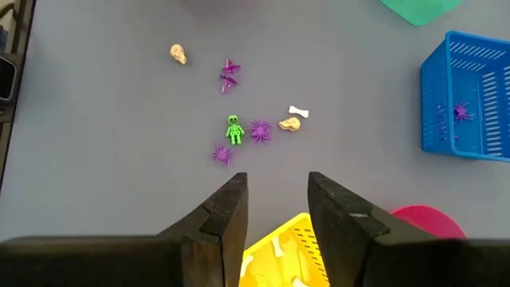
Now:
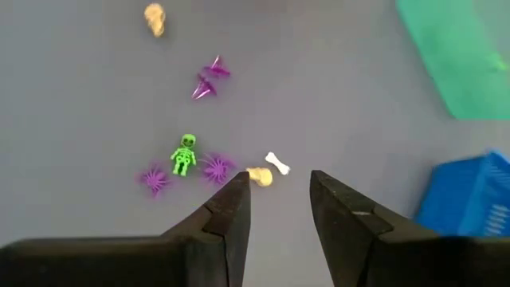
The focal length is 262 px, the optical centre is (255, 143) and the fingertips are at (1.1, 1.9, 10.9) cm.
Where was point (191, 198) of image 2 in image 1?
[251, 156]
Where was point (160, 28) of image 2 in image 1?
[184, 58]
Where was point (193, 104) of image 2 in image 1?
[224, 96]
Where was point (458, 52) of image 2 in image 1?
out of view
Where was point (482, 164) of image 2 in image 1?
[446, 45]
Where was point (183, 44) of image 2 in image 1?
[201, 61]
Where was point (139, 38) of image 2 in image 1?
[173, 70]
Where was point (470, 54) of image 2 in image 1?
out of view
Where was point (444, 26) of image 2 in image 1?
out of view
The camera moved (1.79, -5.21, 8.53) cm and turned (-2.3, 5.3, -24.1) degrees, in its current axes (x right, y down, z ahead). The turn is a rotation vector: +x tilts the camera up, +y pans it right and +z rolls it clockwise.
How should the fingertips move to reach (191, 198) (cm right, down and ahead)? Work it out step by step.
Same point in image 1: (251, 156)
Lens distortion: small
With the camera's turn undone = (251, 156) rotated by (2.3, -5.3, 24.1) degrees = (225, 138)
Parallax in y = 138 − 198 = -60 px
Pixels from centre = 138 − 143 = -5 px
Depth = (focal length × move down − pixels from centre × move ahead) / parallax = (262 × (-5.21) − (-5) × 8.53) / (-60) = (-1365.02 − (-42.65)) / (-60) = -1322.37 / (-60) = 22.0 cm
Right of the camera = (x − centre x) × depth / focal length = (191 − 255) × 22.0 / 262 = -5.4 cm
Down from the camera = (y − centre y) × depth / focal length = (198 − 143) × 22.0 / 262 = 4.6 cm
From the fingertips = (right, down, depth) − fingertips = (-5.4, 4.6, 22.0) − (1.1, 1.9, 10.9) = (-6.5, 2.7, 11.1) cm
Between the fingers? no
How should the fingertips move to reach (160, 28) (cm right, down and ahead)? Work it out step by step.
Same point in image 1: (184, 58)
Lens distortion: small
With the camera's turn undone = (184, 58) rotated by (2.3, -5.3, 24.1) degrees = (202, 17)
Parallax in x = 202 − 160 = 42 px
Pixels from centre = 202 − 255 = -53 px
Depth = (focal length × move right − pixels from centre × move ahead) / parallax = (262 × 1.79 − (-53) × 8.53) / 42 = (468.98 − (-452.09)) / 42 = 921.07 / 42 = 21.9 cm
Right of the camera ≈ -8.1 cm
Down from the camera ≈ -9.7 cm
From the fingertips = (right, down, depth) − fingertips = (-8.1, -9.7, 21.9) − (1.1, 1.9, 10.9) = (-9.2, -11.6, 11.0) cm
Between the fingers? no
